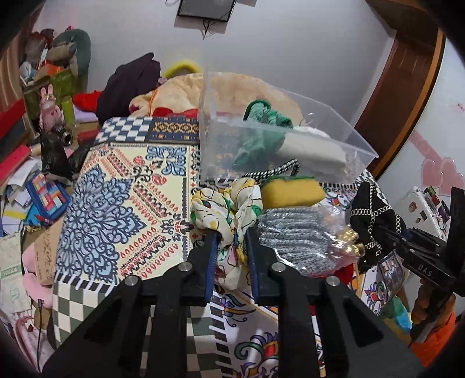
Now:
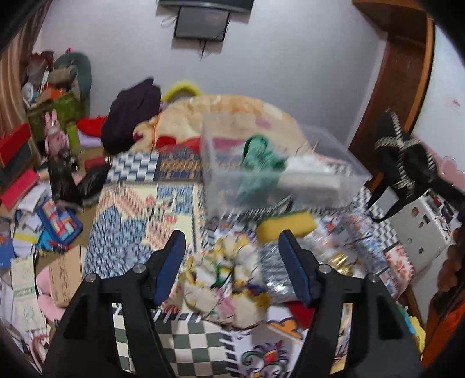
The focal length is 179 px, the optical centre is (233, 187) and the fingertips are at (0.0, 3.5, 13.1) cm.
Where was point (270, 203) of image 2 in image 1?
[273, 168]
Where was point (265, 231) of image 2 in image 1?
[270, 194]
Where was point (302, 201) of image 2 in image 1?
[306, 173]
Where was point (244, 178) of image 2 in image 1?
[245, 138]
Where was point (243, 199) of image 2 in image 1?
[242, 162]
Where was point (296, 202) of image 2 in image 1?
[300, 171]
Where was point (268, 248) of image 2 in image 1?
[271, 215]
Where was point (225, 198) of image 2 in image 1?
[222, 159]
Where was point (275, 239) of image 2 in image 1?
[279, 205]
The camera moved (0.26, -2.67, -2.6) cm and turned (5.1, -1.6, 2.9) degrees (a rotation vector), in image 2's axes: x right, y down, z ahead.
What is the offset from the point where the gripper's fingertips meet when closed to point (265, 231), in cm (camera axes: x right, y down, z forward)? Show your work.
Same point in image 1: (270, 194)
Lens distortion: small
Corrected for the turn = (270, 194) rotated by (-5.1, 1.6, -2.9) degrees = (276, 208)
Shift in y = 208 - 231 = -23 px
Pixels from centre = 208 - 187 = 21 px
Depth = (focal length * move down - pixels from centre * move ahead) / shift = (179 * (-2.67) - 21 * (-2.6)) / (-23) = (-477.93 - (-54.6)) / (-23) = -423.33 / (-23) = 18.4 cm
Right of the camera: about 3.5 cm
Down from the camera: about 4.6 cm
Offset = (right, down, depth) - fingertips = (3.5, 4.6, 18.4) - (0.0, 3.5, 13.1) = (3.5, 1.1, 5.3) cm
If I closed now, would that point be between the fingertips? no
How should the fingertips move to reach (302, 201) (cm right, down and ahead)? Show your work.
Same point in image 1: (306, 173)
Lens distortion: too large to triangulate
Depth: about 23.3 cm
Right of the camera: about 9.6 cm
Down from the camera: about 1.9 cm
Offset = (right, down, depth) - fingertips = (9.6, 1.9, 23.3) - (0.0, 3.5, 13.1) = (9.6, -1.6, 10.2) cm
If I closed now, would that point be between the fingertips? no
